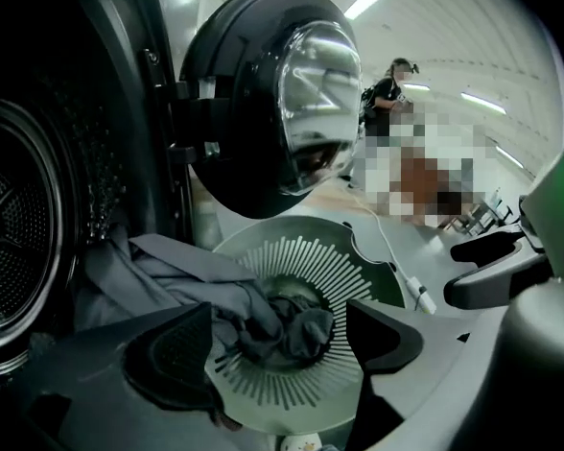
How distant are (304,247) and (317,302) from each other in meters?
0.229

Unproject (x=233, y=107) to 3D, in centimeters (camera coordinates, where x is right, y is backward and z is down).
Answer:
(-5.0, -12.5, -12.3)

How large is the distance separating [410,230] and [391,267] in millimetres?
879

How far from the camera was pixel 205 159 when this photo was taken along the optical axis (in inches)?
6.35

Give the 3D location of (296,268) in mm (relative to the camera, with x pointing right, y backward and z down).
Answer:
(45, -420, 128)

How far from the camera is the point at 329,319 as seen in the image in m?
0.359

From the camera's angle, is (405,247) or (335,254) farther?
(405,247)

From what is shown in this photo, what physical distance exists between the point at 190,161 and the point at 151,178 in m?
0.047

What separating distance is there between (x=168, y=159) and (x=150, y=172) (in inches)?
0.98

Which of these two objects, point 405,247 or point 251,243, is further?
point 405,247

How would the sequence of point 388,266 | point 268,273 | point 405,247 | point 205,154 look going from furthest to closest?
point 405,247 → point 268,273 → point 388,266 → point 205,154

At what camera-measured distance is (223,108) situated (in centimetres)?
12.1

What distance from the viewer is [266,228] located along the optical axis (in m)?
0.284

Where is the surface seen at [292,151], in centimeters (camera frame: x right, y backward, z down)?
(1.3, -17.1, -9.3)

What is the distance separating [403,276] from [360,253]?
491 millimetres

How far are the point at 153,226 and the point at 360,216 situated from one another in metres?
0.915

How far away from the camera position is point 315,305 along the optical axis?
0.429 meters

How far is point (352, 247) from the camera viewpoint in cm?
29.8

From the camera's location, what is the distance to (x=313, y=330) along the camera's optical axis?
32.6cm

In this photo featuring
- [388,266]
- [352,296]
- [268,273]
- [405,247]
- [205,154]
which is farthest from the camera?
[405,247]

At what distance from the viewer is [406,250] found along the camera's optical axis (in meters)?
0.660

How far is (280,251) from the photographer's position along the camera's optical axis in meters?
0.354

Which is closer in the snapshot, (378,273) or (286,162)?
(286,162)
